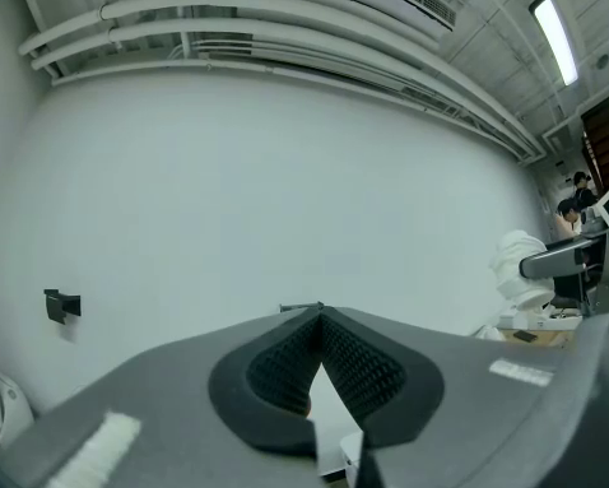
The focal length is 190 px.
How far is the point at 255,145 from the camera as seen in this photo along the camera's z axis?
2.886ft

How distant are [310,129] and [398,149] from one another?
634mm

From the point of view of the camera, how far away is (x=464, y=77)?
842mm

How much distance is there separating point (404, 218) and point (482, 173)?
1.376 metres

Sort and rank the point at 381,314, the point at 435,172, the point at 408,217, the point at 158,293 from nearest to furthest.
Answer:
1. the point at 158,293
2. the point at 381,314
3. the point at 408,217
4. the point at 435,172

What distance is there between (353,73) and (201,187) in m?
1.304

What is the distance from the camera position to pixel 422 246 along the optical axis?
102.9cm

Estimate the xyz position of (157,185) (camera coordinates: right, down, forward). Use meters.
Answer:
(-0.677, -0.241, 0.742)

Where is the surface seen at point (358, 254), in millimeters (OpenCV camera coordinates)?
(263, 54, 920)

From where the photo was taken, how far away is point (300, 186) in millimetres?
903

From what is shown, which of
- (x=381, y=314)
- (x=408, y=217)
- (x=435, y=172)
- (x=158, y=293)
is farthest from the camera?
(x=435, y=172)

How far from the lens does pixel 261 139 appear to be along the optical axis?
89.4 cm

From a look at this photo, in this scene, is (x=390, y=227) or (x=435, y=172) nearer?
(x=390, y=227)

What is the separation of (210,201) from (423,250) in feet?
3.820

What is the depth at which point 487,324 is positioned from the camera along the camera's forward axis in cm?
109.0

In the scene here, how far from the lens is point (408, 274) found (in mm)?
972

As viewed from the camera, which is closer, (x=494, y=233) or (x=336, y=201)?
(x=336, y=201)

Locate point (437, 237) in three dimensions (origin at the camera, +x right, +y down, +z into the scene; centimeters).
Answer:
(85.2, -1.7, 107.3)

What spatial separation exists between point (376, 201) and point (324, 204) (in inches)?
12.38

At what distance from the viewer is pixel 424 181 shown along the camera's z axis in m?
1.129

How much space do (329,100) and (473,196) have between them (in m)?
1.453

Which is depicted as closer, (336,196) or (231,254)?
(231,254)

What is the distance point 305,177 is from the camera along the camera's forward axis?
0.916 m
